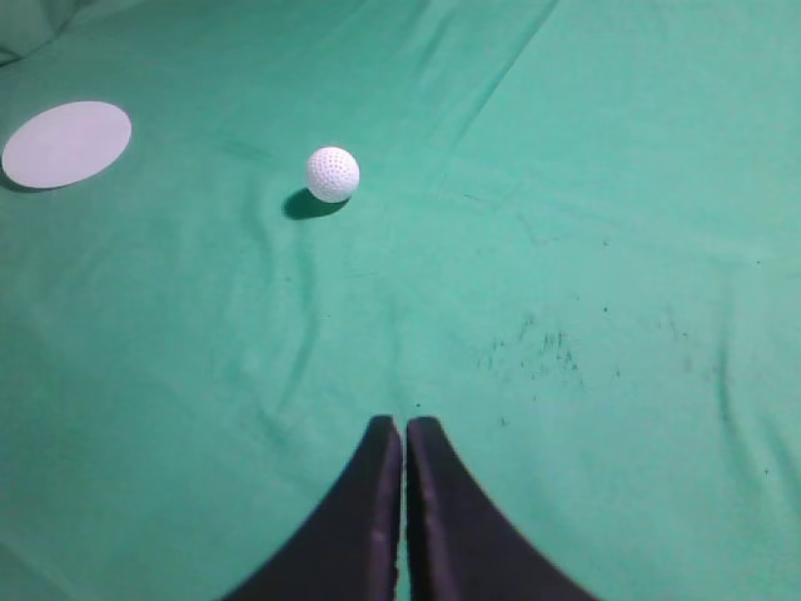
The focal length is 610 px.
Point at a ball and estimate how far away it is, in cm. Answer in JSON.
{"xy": [334, 174], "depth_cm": 43.7}
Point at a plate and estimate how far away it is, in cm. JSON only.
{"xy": [66, 143], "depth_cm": 58.0}
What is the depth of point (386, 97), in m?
0.553
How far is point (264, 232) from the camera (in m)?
0.460
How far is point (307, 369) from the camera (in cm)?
36.7
